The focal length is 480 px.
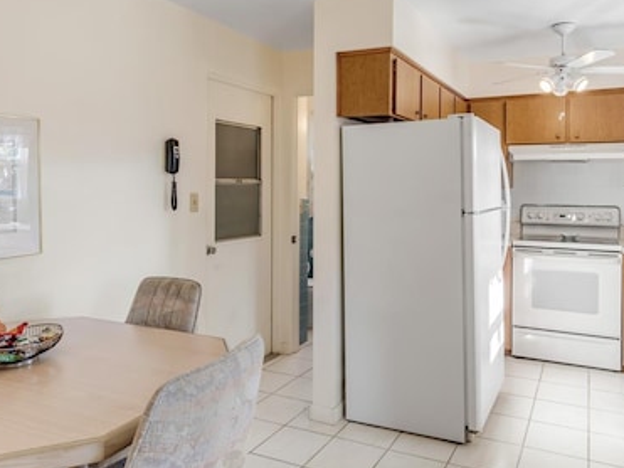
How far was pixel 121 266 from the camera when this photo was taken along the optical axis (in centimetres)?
285

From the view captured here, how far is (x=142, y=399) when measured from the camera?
1485mm

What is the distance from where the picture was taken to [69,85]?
8.31 feet

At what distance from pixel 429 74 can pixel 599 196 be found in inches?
76.2

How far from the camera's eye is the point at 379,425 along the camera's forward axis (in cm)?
288

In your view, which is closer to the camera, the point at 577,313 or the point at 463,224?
the point at 463,224

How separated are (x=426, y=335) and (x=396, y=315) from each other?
0.67ft

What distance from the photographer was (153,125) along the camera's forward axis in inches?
117

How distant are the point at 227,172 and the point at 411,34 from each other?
64.6 inches

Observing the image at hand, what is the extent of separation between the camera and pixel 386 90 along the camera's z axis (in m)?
2.71

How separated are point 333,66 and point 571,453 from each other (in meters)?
2.52

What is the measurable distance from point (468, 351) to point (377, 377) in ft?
1.87

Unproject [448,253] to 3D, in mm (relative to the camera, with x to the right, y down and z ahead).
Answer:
(756, 104, 2581)

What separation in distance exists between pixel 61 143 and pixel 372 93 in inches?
63.6

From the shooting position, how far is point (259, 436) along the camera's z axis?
2860 mm

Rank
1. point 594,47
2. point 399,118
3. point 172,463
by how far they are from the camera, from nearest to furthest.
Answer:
1. point 172,463
2. point 399,118
3. point 594,47

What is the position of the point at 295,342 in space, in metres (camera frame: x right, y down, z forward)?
(-0.11, 0.90, 4.19)

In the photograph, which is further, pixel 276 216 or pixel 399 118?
pixel 276 216

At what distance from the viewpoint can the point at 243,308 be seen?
3.82 metres

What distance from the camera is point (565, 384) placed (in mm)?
3266

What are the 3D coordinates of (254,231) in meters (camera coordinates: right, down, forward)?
(-0.43, -0.03, 3.94)

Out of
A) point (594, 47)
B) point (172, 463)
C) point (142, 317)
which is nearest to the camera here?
point (172, 463)

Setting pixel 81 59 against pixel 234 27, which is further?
pixel 234 27
